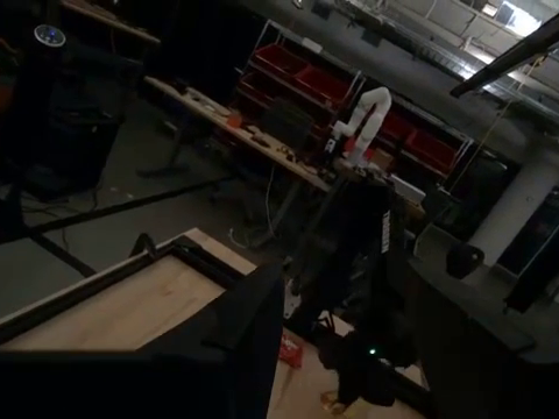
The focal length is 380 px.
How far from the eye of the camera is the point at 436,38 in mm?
4306

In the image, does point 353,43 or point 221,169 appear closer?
point 221,169

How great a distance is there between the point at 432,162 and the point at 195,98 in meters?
3.038

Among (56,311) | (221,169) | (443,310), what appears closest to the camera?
(443,310)

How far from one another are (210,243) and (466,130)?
15.731ft

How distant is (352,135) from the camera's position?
287.8cm

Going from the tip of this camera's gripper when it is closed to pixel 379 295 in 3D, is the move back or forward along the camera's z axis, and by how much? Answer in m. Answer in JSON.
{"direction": "forward", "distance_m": 0.556}

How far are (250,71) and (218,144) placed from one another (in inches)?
34.51

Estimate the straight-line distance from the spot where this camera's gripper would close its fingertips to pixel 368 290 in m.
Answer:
0.614

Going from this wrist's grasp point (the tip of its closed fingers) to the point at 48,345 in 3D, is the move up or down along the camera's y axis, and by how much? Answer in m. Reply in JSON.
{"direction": "down", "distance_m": 0.182}

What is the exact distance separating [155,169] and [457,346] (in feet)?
12.240

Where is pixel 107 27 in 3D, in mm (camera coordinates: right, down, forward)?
(-1530, -1635, 3517)

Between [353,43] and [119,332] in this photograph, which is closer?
[119,332]

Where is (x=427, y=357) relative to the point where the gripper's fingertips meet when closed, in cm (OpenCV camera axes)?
(1.5, 1.5, -2.3)

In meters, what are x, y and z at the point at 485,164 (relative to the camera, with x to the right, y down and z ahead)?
(2.745, -0.602, 4.797)

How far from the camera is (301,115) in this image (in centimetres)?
363.7

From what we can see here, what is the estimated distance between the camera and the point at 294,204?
3.487 metres

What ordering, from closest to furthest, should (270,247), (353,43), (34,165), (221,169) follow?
(34,165)
(270,247)
(221,169)
(353,43)

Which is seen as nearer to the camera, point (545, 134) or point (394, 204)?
point (394, 204)

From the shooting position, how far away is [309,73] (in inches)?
163.52

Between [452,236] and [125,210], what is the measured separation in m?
4.170

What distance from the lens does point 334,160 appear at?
297.9 centimetres

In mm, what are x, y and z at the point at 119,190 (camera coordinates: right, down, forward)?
(-1186, -143, 2922)

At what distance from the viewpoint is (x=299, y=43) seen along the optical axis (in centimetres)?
443.6

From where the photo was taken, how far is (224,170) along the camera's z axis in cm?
433.7

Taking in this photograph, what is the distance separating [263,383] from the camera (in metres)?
0.081

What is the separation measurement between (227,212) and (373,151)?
1.449 meters
